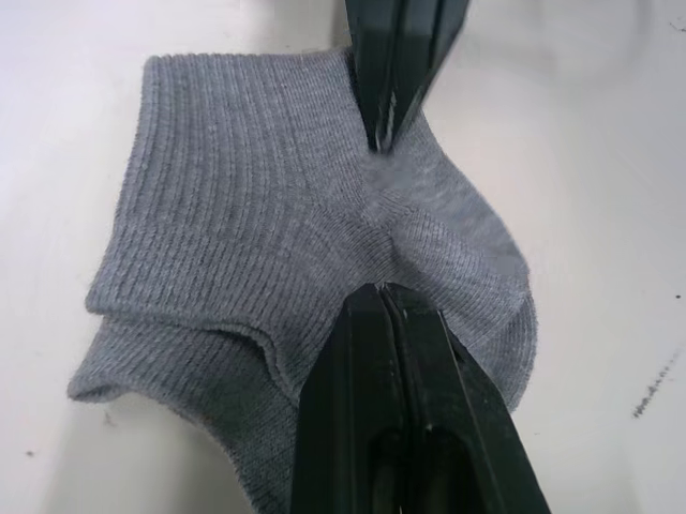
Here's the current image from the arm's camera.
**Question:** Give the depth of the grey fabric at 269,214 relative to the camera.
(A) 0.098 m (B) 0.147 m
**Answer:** (A)

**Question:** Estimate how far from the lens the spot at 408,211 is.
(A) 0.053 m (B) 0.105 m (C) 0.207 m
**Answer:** (B)

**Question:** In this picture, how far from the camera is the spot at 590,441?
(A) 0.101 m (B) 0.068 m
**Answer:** (A)

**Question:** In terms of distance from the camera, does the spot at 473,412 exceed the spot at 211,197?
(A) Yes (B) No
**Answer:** (B)

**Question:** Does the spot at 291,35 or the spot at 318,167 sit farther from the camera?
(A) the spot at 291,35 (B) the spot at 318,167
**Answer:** (A)

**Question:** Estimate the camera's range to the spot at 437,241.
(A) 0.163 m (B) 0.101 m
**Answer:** (B)

